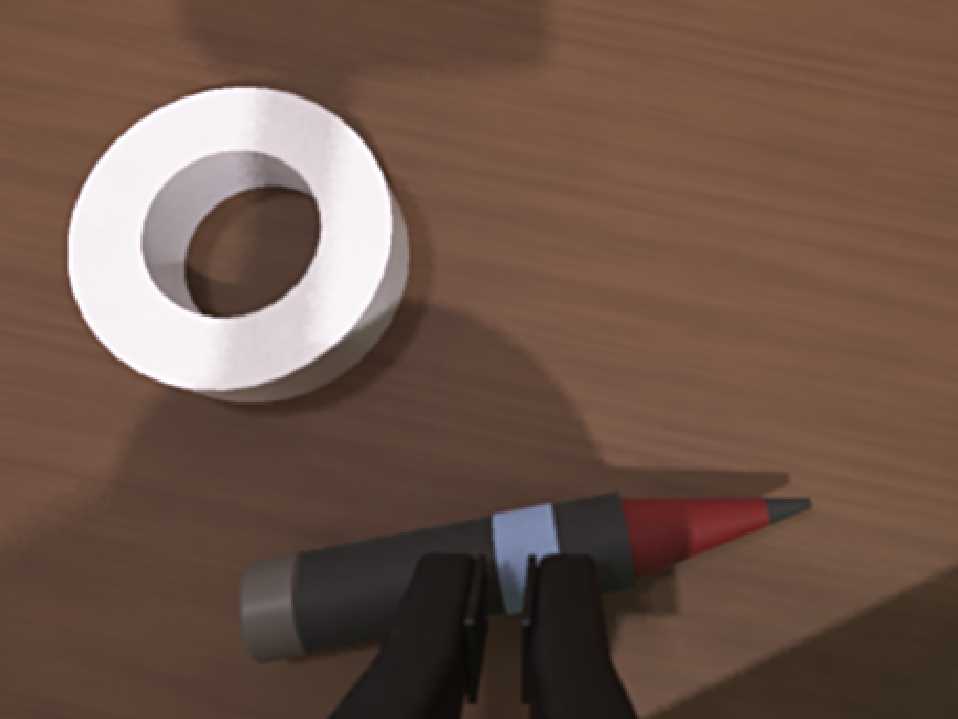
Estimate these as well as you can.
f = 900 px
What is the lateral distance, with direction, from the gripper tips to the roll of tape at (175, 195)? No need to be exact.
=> Looks like 6 cm to the left.
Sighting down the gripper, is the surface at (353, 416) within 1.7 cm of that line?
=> no
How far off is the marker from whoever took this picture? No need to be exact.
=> 15 cm or so.
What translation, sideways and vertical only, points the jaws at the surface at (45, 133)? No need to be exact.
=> That's 10 cm to the left and 6 cm up.
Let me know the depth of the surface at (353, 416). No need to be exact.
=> Its depth is about 17 cm.
